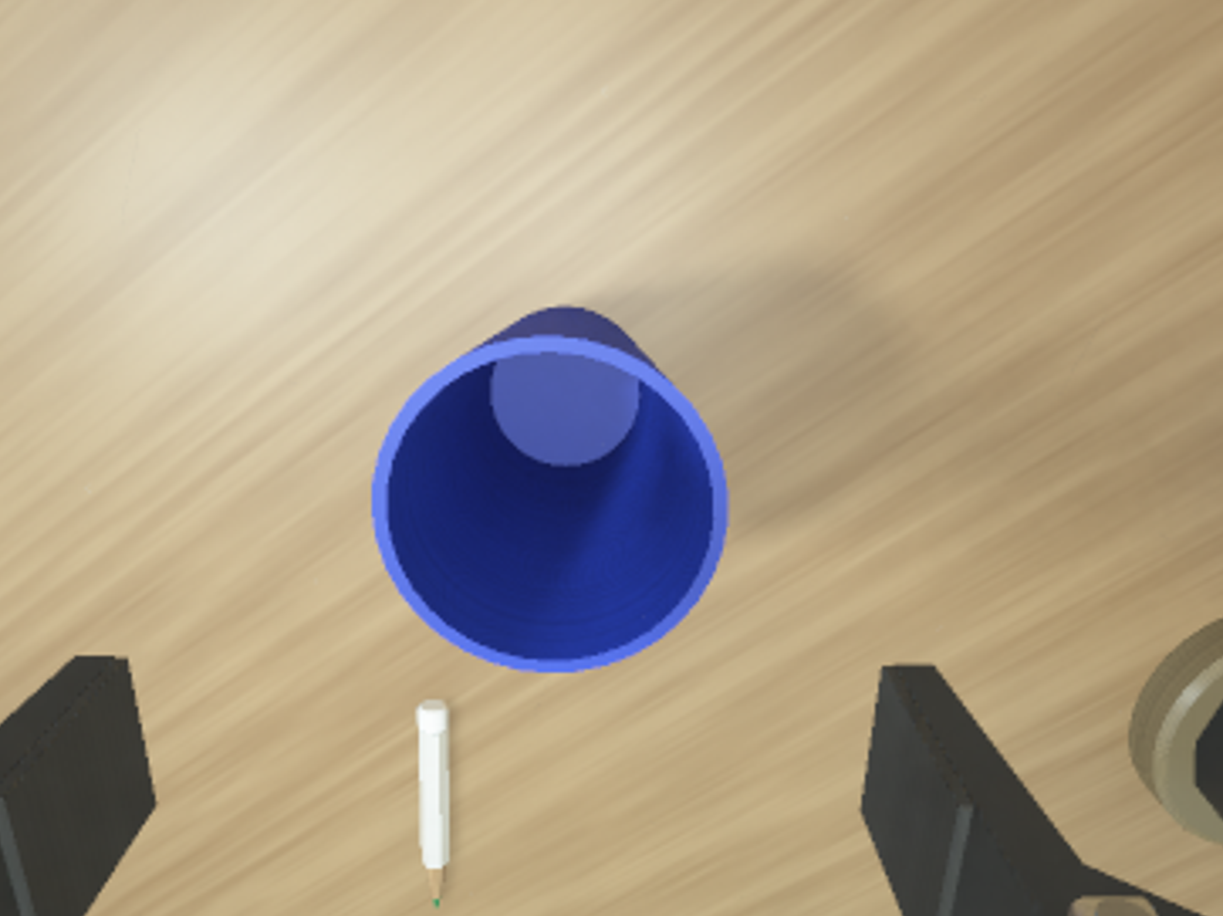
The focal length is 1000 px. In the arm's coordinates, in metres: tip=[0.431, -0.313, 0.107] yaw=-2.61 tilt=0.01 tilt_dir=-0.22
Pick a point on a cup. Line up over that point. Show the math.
Cup: pixel (552, 498)
Where the gripper would land: (558, 400)
Error right in the picture ~ -0.001 m
Error up in the picture ~ -0.024 m
Picture right, in the arm's axes = (cos(yaw), sin(yaw)) = (cos(-2.61), sin(-2.61)) = (-0.862, -0.507)
Picture up, in the arm's axes = (-sin(yaw), cos(yaw)) = (0.507, -0.862)
Move = error right * picture right + error up * picture up = -0.001 * (-0.862, -0.507) + (-0.024) * (0.507, -0.862) = (-0.011, 0.021) m
Target = tip + move = (0.431, -0.313) + (-0.011, 0.021) = (0.420, -0.292) m
Length of the move = sqrt((-0.011)**2 + 0.021**2) = 0.024 m
Lined up before moving (within 0.02 m)? 0.024 >= 0.02, so no
